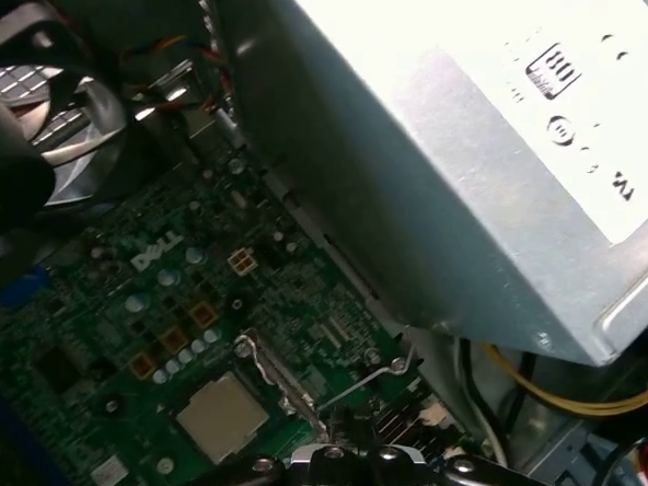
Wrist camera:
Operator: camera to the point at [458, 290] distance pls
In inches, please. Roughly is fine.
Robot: It's 5 inches away.
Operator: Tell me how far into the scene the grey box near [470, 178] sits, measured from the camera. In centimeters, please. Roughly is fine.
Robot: Somewhere near 9 centimeters.
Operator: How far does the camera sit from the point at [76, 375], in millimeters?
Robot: It's roughly 204 millimeters from the lens.
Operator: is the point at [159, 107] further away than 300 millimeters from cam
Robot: No.
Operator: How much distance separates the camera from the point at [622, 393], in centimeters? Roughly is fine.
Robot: I'd say 24 centimeters.
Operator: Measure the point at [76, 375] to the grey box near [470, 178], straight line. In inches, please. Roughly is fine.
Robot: Estimated: 8 inches.
